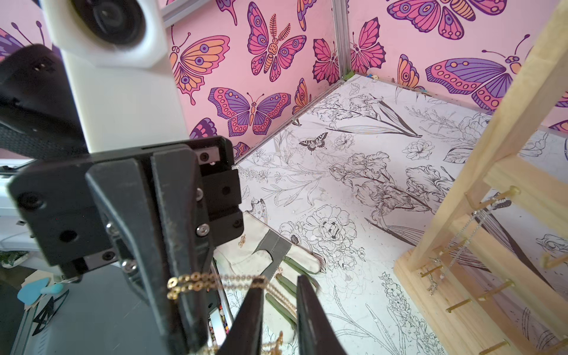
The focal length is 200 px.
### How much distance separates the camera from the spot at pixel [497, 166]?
0.144 m

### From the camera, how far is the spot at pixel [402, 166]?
0.461 m

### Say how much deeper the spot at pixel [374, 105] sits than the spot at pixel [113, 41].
0.529 m

